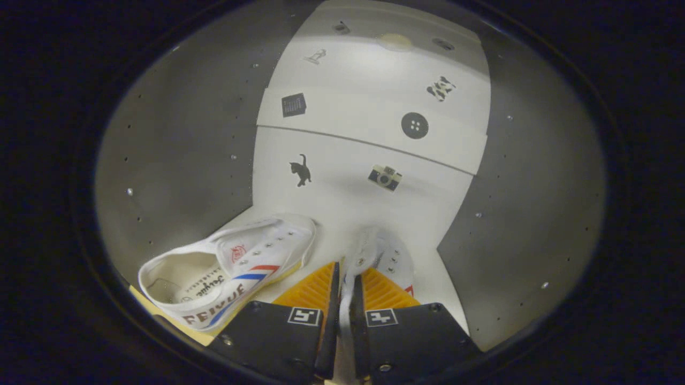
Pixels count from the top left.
How far from the camera would you say the surface at column 243, row 128 is? No need to be exact. Answer: 8 inches
what is distance of the surface at column 374, row 217 to the camera
No need to be exact. Answer: 10 inches
What is the direct line distance between the surface at column 198, row 191 and the surface at column 374, row 217? No need to be exact. Answer: 9 inches
Tell me how far into the scene the surface at column 334, row 226 sits, measured from the camera. No need to be exact. Answer: 10 inches
How far away from the viewer does the surface at column 457, row 235 sit? No need to be exact. Answer: 8 inches
